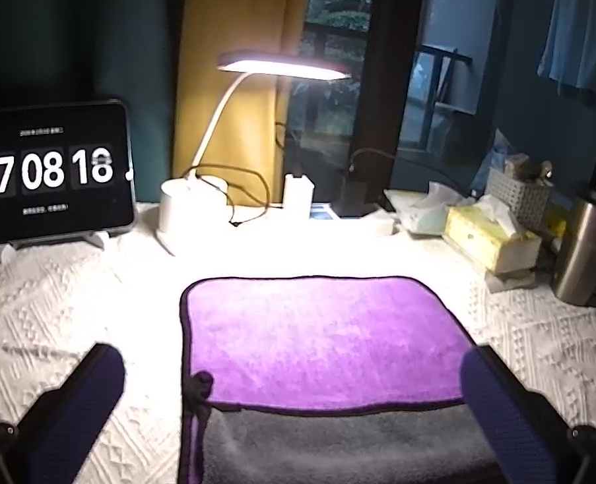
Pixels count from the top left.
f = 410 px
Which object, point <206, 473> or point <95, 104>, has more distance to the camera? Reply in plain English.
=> point <95, 104>
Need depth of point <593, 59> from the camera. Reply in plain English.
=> It's 1370 millimeters away.
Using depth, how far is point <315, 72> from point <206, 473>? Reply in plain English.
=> Best guess: 380 millimeters.
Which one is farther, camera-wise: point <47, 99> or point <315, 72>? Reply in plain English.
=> That's point <47, 99>.
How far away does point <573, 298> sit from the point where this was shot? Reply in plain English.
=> I'd say 487 millimeters.
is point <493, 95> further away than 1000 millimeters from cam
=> Yes
